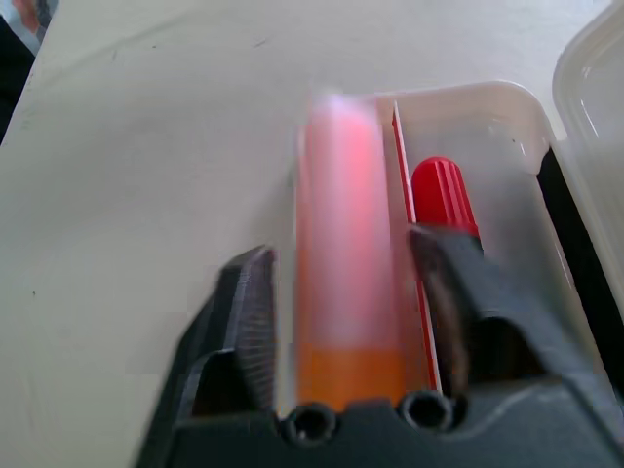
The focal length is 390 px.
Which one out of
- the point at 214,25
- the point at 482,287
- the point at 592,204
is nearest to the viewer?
the point at 482,287

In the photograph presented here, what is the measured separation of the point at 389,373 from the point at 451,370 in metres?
0.03

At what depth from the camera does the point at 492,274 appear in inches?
2.80

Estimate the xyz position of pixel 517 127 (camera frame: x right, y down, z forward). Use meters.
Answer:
(0.083, -0.042, 0.151)

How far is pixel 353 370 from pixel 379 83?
0.13m

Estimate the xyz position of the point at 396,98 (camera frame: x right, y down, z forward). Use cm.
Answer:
(3.7, -5.6, 16.1)

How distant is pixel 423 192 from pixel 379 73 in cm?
8.1

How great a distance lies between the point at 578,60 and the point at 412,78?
0.214ft

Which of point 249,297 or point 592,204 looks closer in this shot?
point 249,297

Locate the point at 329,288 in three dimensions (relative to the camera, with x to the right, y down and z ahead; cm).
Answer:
(0.6, 1.6, 10.9)

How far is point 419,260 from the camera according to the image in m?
0.10

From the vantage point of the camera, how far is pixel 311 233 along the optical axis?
119 millimetres

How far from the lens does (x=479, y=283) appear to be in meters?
0.07

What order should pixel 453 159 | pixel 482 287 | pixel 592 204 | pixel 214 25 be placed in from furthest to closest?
1. pixel 214 25
2. pixel 453 159
3. pixel 592 204
4. pixel 482 287

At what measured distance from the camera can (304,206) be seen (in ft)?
0.41

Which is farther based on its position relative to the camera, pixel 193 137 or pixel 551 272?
pixel 193 137

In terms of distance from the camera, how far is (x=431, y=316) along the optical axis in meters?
0.10

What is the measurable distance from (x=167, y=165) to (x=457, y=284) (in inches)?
5.45

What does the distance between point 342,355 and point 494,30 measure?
0.18 meters

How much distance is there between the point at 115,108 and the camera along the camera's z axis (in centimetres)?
19.1

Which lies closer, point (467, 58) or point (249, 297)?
point (249, 297)

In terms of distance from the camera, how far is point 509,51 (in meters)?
0.18

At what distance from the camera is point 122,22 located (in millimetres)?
228
